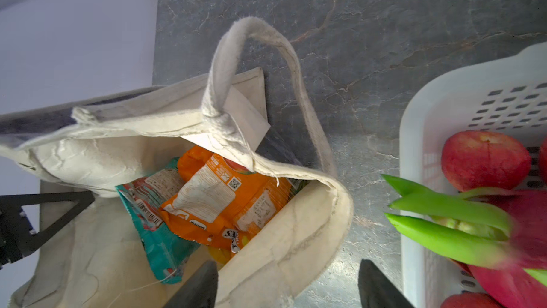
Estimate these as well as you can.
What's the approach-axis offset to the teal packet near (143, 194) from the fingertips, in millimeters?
141
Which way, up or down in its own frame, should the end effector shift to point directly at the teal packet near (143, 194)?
down
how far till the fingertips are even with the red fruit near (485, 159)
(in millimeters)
74
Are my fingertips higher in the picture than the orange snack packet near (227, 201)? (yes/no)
No
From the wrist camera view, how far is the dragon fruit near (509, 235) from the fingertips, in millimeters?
127
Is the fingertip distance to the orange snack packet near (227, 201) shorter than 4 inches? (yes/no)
No
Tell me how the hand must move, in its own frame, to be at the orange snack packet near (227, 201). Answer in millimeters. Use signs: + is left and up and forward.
[66, -59, 125]
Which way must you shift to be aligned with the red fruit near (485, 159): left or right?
right
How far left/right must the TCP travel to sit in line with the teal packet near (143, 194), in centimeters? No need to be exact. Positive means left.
17
